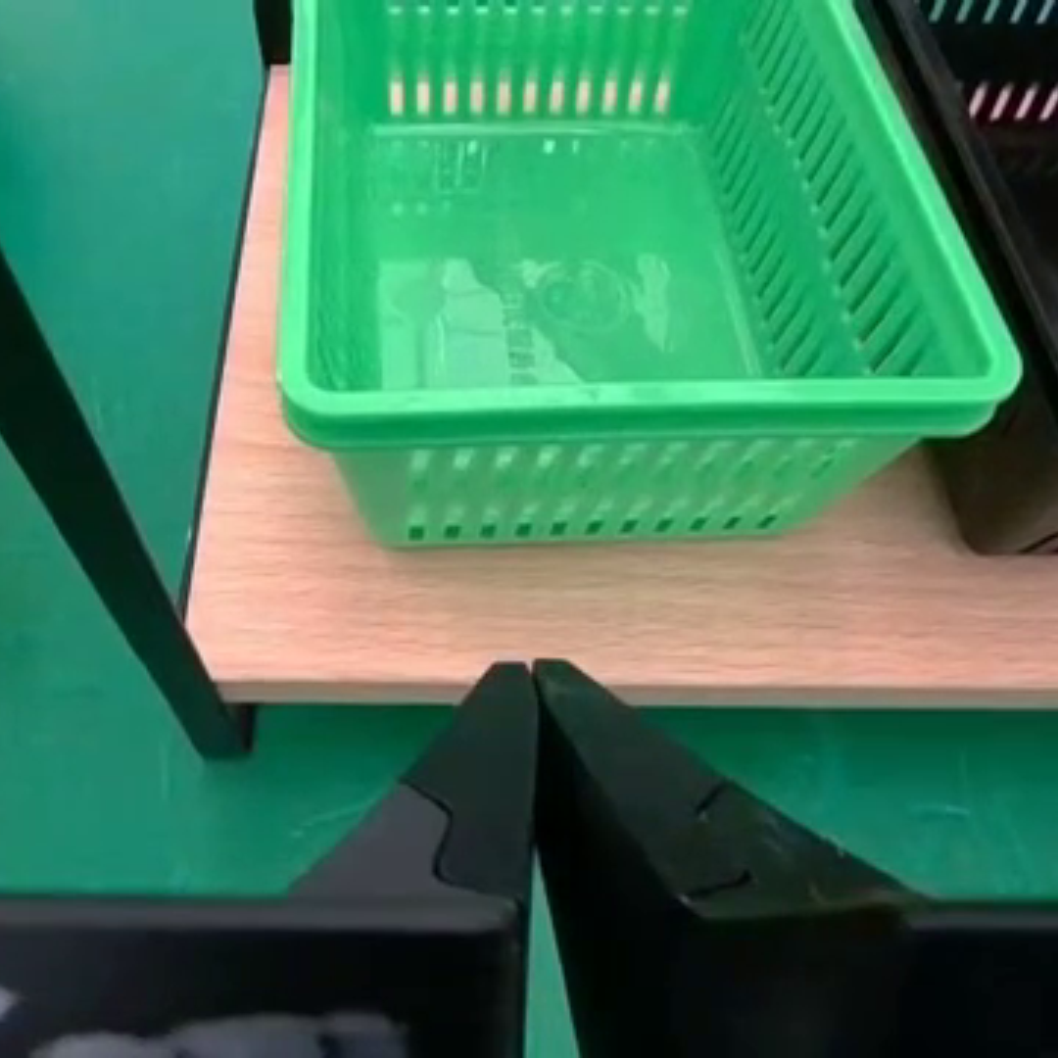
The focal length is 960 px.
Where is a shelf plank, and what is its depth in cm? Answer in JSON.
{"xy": [844, 615], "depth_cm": 19.2}
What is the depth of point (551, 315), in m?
0.223
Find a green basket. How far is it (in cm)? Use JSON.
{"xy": [642, 318], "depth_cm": 22.2}
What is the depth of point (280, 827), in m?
0.212
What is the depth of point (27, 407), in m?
0.107
